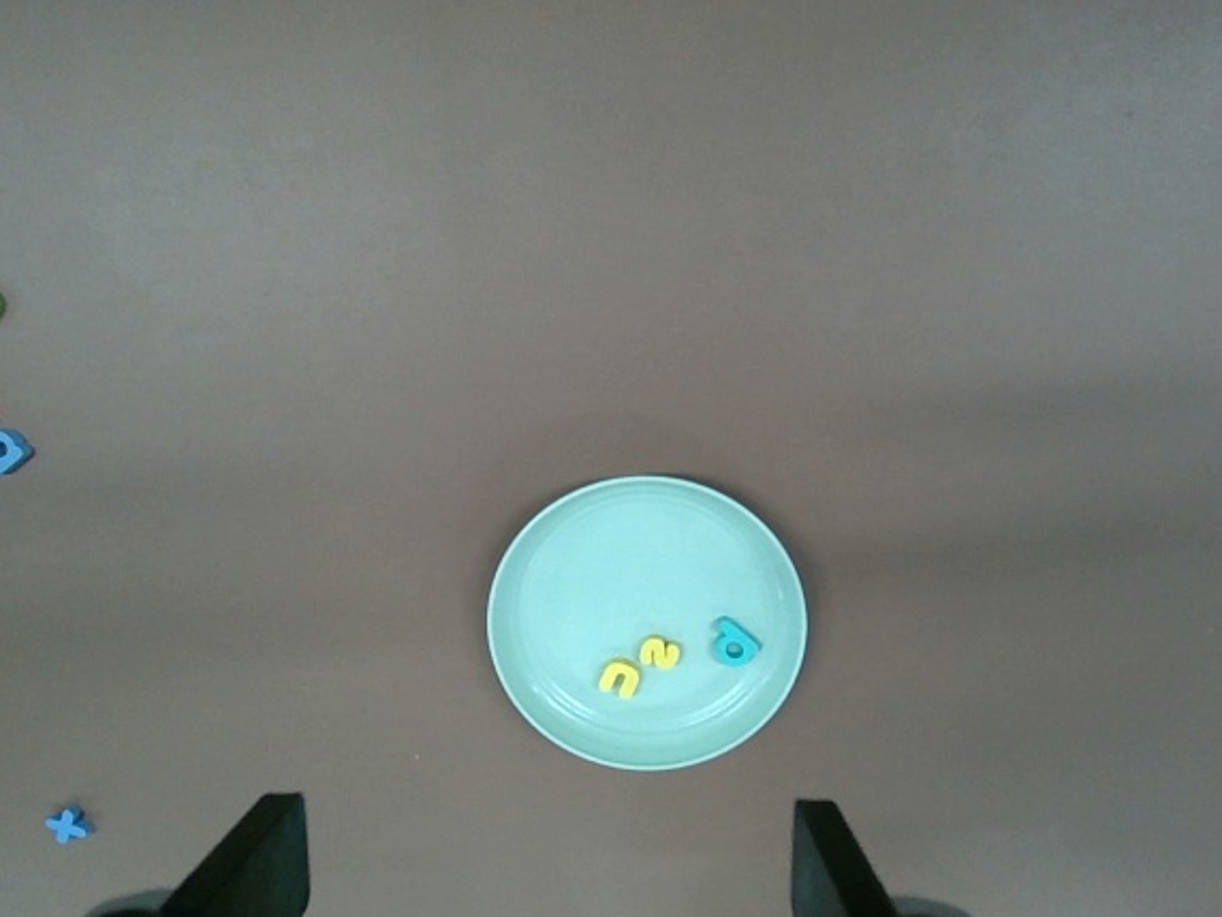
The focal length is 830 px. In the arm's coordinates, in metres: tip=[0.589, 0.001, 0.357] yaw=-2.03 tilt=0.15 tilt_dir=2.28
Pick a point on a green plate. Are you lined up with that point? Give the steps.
Green plate: pixel (567, 563)
Going straight down, the gripper lands at: (623, 465)
Error right in the picture ≈ -0.036 m
Error up in the picture ≈ -0.062 m
Picture right, in the arm's axes = (cos(yaw), sin(yaw)) = (cos(-2.03), sin(-2.03)) = (-0.443, -0.896)
Picture up, in the arm's axes = (-sin(yaw), cos(yaw)) = (0.896, -0.443)
Move = error right · picture right + error up · picture up = -0.036 · (-0.443, -0.896) + (-0.062) · (0.896, -0.443) = (-0.040, 0.060) m
Goal = tip + move = (0.589, 0.001) + (-0.040, 0.060) = (0.549, 0.061) m
Length of the move = √((-0.040)² + 0.060²) = 0.072 m
Lined up (within 0.02 m)? 0.072 ≥ 0.02, so no
